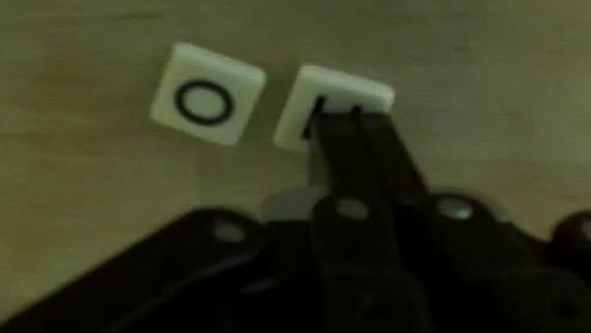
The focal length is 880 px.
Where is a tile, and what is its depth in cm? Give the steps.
Position in the image: (210, 83)
Endpoints: (161, 80), (253, 110)
Size in the image = sqrt((253 - 161)^2 + (110 - 80)^2) = 97 px
Real size: about 1.9 cm
Distance from the camera = focal length * real size / size in the image = 880 * 1.9 / 97 = 17.2 cm
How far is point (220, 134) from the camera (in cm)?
17.7
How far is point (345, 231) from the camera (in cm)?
12.2
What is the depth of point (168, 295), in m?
0.11
